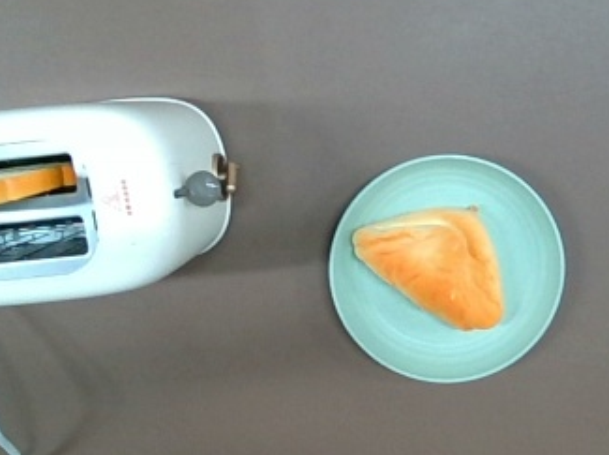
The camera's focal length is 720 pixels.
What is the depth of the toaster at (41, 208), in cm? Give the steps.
Physical size ≈ 12.7 cm
Opposite edges: (32, 109), (51, 301)
Size in pixels = √((51 - 32)² + (301 - 109)²) = 193 px
Distance from the camera = focal length · physical size / size in pixels = 720 · 12.7 / 193 = 47.4 cm
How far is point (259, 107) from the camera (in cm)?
61.2
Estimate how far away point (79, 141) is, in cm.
45.9
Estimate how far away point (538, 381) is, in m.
0.652
